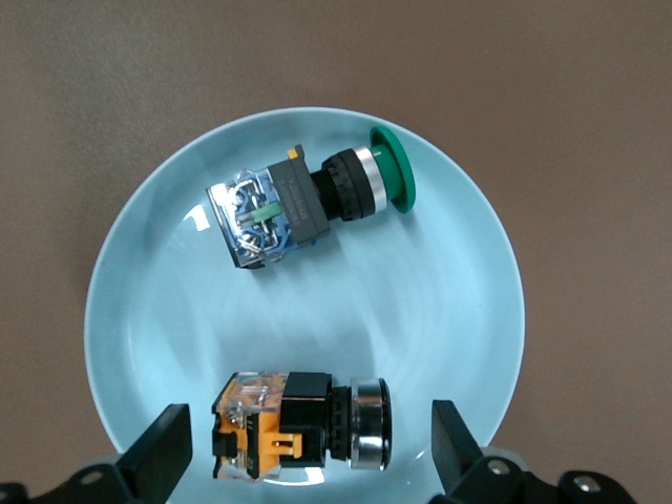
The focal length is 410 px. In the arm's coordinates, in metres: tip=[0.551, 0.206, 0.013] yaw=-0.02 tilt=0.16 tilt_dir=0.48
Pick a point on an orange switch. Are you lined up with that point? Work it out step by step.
Orange switch: pixel (299, 428)
Where the gripper would land: (313, 410)
Gap right in the image ≈ -0.007 m
Gap up in the image ≈ -0.001 m
Image right, in the arm's axes = (cos(yaw), sin(yaw)) = (cos(-0.02), sin(-0.02)) = (1.000, -0.020)
Image up, in the arm's axes = (-sin(yaw), cos(yaw)) = (0.020, 1.000)
Move = gap right × image right + gap up × image up = -0.007 × (1.000, -0.020) + (-0.001) × (0.020, 1.000) = (-0.007, -0.001) m
Target = tip + move = (0.551, 0.206) + (-0.007, -0.001) = (0.544, 0.205) m
Length of the move = √((-0.007)² + (-0.001)²) = 0.007 m
Lined up (within 0.02 m)? 0.007 < 0.02, so yes
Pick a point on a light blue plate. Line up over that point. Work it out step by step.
Light blue plate: pixel (441, 305)
Where the gripper would land: (313, 410)
Gap right in the image ≈ 0.063 m
Gap up in the image ≈ 0.038 m
Image right, in the arm's axes = (cos(yaw), sin(yaw)) = (cos(-0.02), sin(-0.02)) = (1.000, -0.020)
Image up, in the arm's axes = (-sin(yaw), cos(yaw)) = (0.020, 1.000)
Move = gap right × image right + gap up × image up = 0.063 × (1.000, -0.020) + 0.038 × (0.020, 1.000) = (0.064, 0.037) m
Target = tip + move = (0.551, 0.206) + (0.064, 0.037) = (0.615, 0.243) m
Length of the move = √(0.064² + 0.037²) = 0.074 m
Lined up before moving (within 0.02 m)? 0.074 ≥ 0.02, so no
